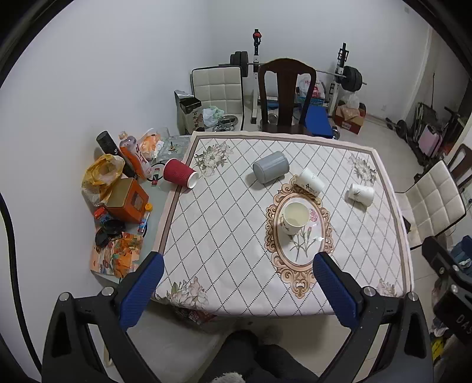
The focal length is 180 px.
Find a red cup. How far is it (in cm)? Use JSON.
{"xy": [176, 172], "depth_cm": 58.6}
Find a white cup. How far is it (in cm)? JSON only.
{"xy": [295, 216], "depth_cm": 46.1}
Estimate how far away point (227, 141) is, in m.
0.75
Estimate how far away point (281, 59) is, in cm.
92.7
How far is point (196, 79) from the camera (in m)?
1.19
